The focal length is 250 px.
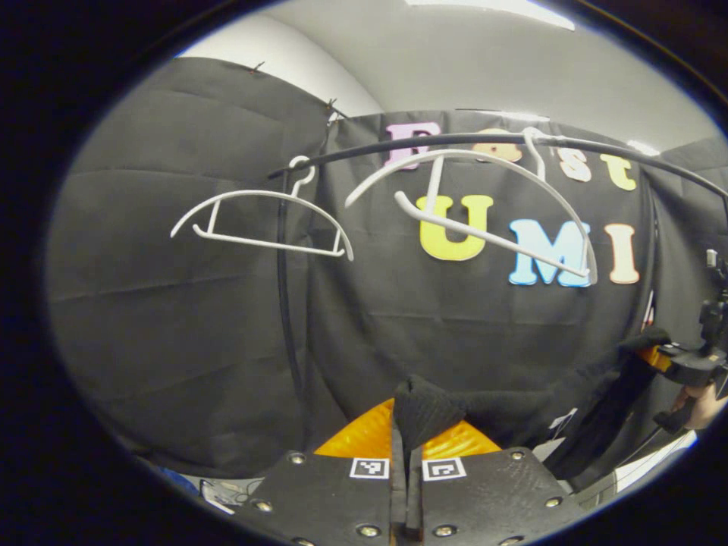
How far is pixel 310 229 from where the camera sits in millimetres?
1072

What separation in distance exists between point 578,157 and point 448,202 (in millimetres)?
606

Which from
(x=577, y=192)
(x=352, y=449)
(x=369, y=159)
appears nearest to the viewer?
(x=352, y=449)

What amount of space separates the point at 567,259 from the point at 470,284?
364 mm

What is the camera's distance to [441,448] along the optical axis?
72mm

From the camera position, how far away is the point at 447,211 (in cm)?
89.0

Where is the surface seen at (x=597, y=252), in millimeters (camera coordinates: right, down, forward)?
(748, -80, 508)

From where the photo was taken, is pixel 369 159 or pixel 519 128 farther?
pixel 369 159

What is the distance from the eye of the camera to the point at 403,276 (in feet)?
2.83

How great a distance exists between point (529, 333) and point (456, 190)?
673 millimetres

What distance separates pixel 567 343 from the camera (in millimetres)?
531

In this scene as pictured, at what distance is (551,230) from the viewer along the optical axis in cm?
64.6

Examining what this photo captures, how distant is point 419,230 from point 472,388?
67.6cm

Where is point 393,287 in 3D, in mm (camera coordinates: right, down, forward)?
(105, 58, 875)

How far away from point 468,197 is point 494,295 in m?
0.44

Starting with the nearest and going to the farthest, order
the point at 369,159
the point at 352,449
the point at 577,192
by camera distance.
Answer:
the point at 352,449
the point at 577,192
the point at 369,159

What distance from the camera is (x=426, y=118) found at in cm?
91.9

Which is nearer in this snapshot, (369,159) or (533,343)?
(533,343)

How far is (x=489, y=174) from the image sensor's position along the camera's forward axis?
797 millimetres

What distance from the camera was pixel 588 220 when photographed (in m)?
0.54

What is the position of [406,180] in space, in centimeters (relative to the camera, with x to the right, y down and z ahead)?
(16.4, -43.5, 91.9)

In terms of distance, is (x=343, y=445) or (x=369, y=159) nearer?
(x=343, y=445)

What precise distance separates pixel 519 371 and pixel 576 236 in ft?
1.83
